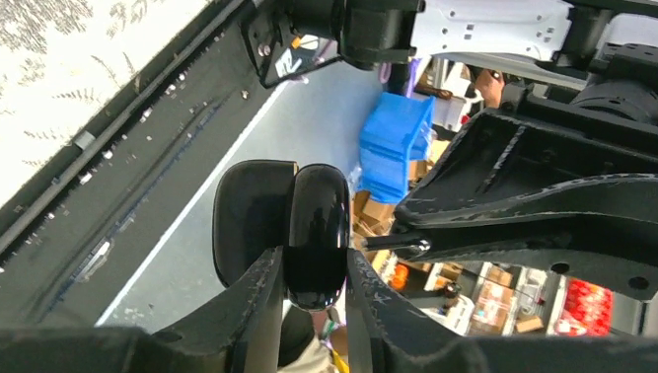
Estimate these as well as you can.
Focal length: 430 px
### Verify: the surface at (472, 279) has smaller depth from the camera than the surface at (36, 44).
no

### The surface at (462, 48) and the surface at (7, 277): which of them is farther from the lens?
the surface at (462, 48)

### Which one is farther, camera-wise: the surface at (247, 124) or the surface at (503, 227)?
the surface at (247, 124)

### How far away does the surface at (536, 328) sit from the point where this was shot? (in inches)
137.3 in

